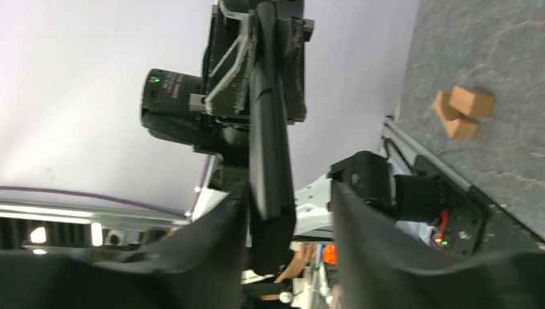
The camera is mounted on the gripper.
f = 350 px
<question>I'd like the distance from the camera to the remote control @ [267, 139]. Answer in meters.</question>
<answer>0.139 m</answer>
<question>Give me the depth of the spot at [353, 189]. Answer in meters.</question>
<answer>0.428 m</answer>
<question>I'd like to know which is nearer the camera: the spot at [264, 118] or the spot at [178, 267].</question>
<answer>The spot at [178, 267]</answer>
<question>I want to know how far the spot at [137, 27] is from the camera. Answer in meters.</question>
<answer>0.693 m</answer>
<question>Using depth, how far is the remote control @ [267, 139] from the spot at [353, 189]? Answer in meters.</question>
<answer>0.311 m</answer>
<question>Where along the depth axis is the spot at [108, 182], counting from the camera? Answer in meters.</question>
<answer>0.806 m</answer>
